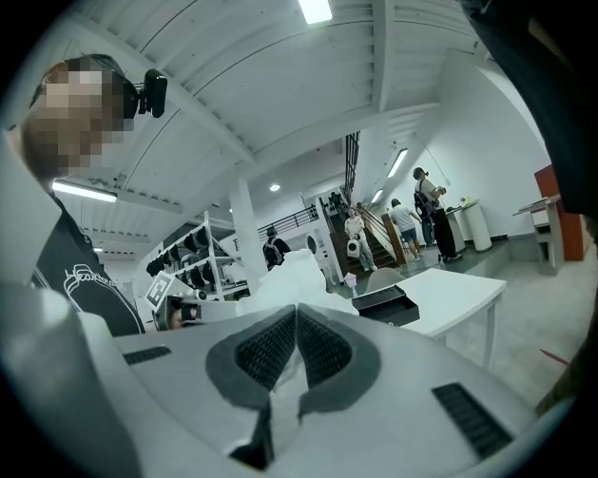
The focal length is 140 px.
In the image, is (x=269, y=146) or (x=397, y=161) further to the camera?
(x=397, y=161)

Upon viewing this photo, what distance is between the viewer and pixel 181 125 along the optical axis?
1058 millimetres

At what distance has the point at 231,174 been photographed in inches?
79.88

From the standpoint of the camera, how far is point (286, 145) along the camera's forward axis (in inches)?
71.53

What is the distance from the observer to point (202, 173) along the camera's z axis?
1.895 m

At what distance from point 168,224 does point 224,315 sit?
11.975ft

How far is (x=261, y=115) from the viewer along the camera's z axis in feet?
4.512

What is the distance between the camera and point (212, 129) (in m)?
1.204

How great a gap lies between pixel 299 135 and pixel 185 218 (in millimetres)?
2606

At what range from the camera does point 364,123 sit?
1.573 m

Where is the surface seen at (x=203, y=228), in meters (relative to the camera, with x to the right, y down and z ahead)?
(-1.083, -0.114, 1.454)

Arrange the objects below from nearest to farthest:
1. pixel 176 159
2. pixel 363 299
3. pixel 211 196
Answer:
1. pixel 363 299
2. pixel 176 159
3. pixel 211 196

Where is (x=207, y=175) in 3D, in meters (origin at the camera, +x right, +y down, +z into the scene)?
(-1.489, -1.033, 1.980)

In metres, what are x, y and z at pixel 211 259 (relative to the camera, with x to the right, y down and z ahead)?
(-0.941, 0.230, 1.397)

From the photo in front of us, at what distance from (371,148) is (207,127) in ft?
9.371

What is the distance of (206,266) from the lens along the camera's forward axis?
1.358m

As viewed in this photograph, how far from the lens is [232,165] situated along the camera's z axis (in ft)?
6.589

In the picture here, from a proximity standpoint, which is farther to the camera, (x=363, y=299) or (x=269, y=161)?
(x=269, y=161)

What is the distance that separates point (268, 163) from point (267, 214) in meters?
5.739

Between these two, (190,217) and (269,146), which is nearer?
(269,146)

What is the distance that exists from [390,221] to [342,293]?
1.929m

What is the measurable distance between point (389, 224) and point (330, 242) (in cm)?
144.9

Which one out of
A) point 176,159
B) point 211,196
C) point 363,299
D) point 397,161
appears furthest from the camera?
point 397,161
